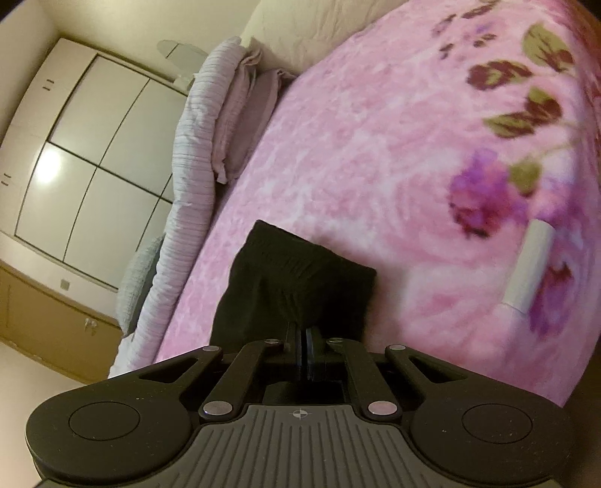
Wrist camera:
Between the spot at [361, 218] and the spot at [274, 23], what's closest to the camera?

the spot at [361, 218]

What depth would a depth sensor at the camera report for the spot at [204, 276] (m)?

0.671 m

How far away does the spot at [107, 292] sit from the point where this was shot (m)?

1.909 m

For this image, determine the depth of the spot at [232, 475]. Report lengths in m.

0.036 m

What's the range from the camera to the spot at [393, 121] (m)?

0.248 m

What is the depth value of the spot at [204, 150] (m)?

0.737 m

